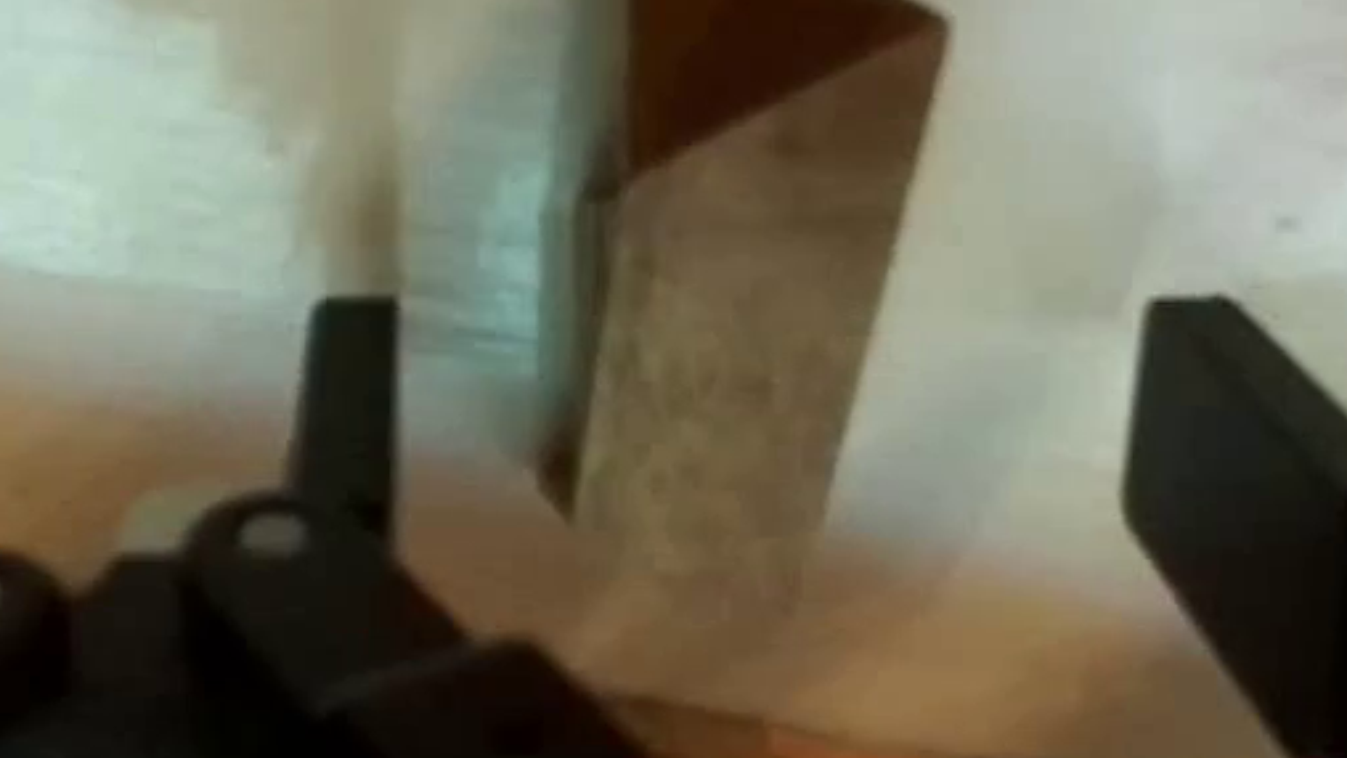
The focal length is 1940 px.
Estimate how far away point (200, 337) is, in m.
0.171
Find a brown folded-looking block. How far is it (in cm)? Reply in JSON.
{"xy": [759, 78], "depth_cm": 13.8}
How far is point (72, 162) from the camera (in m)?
0.160
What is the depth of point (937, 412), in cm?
17.7
